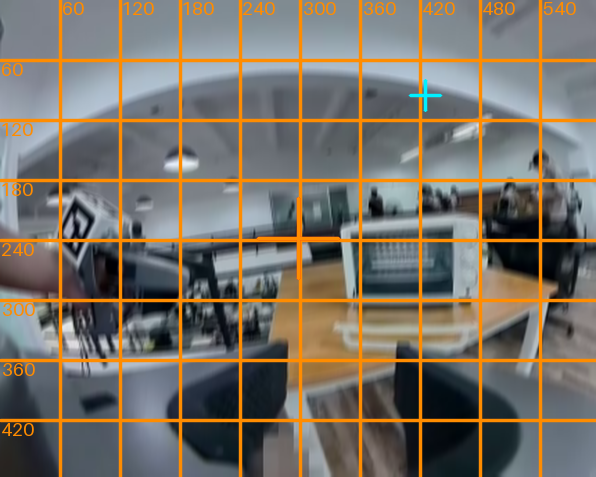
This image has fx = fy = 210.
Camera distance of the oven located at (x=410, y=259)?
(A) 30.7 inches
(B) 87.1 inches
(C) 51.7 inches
A
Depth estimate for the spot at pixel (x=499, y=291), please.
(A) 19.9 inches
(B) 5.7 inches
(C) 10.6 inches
A
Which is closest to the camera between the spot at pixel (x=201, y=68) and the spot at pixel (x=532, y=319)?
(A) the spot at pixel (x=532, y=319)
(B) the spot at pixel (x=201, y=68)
A
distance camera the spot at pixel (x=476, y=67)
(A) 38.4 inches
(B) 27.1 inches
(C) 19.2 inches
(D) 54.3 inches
D
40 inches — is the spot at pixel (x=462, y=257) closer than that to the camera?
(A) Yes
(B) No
A
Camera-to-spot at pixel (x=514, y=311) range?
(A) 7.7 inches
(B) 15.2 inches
B
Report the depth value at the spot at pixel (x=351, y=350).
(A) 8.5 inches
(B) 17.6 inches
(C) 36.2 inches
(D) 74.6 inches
B
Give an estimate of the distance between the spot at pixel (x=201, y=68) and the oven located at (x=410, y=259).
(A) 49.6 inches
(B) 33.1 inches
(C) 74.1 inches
C
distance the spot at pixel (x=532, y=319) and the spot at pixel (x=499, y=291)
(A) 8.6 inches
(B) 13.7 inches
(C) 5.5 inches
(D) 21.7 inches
A
